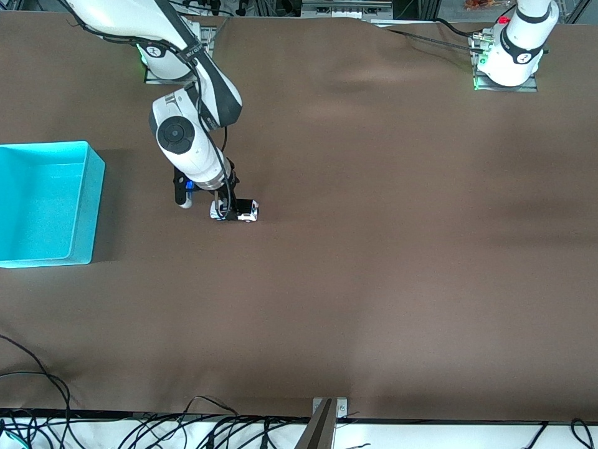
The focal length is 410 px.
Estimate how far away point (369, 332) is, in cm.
101.7
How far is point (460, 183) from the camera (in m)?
1.14
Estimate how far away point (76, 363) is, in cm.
99.4
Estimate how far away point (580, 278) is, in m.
1.06
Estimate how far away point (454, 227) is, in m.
1.10
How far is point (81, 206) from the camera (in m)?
1.05
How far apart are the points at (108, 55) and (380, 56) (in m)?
0.86
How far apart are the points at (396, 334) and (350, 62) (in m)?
0.82
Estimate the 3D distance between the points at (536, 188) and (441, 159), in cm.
27.3
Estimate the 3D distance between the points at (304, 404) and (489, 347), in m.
0.47
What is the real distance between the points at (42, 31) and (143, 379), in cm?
115.8
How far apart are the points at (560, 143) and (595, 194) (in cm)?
17.5
